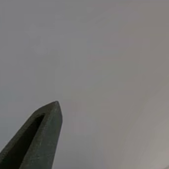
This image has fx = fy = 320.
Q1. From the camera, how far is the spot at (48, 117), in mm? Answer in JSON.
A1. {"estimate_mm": 114}

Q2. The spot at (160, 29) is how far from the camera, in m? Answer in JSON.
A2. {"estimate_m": 0.31}

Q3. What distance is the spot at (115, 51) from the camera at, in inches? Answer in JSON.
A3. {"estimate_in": 11}

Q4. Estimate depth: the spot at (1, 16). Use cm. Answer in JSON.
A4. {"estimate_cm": 22}

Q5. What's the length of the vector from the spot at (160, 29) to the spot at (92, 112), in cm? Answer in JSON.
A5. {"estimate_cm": 11}

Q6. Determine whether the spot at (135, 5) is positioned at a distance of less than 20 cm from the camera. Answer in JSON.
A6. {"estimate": false}

